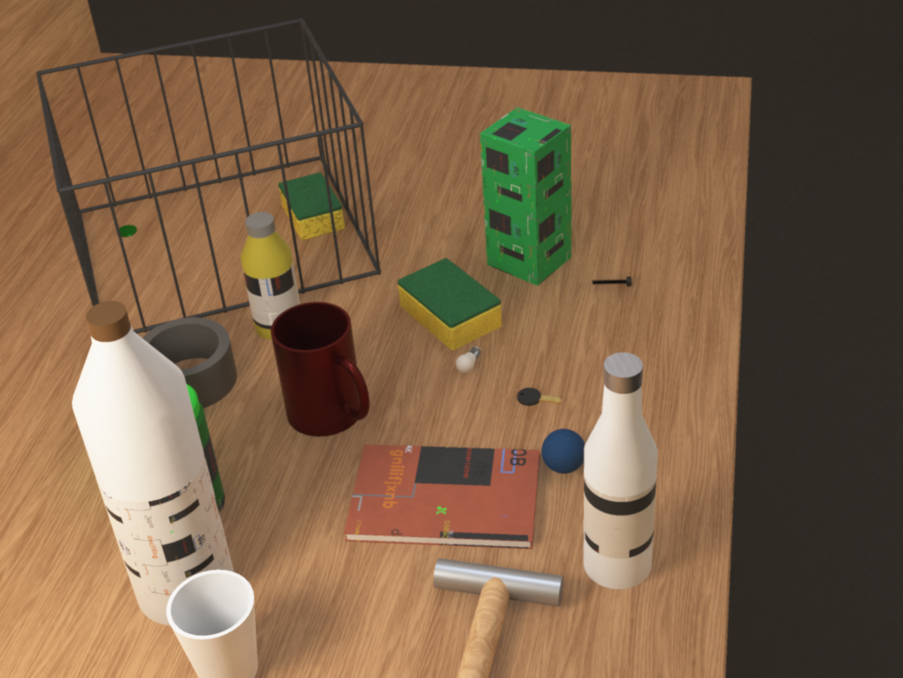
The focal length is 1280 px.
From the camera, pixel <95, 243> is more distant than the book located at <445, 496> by 0.4 metres.
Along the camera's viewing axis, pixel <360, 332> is 1.4 metres out.
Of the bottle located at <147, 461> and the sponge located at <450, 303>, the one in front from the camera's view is the bottle.
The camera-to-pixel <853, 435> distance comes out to 2.3 metres.
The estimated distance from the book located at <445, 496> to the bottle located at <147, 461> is 0.3 metres.
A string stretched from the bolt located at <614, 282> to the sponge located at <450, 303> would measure 0.2 metres.
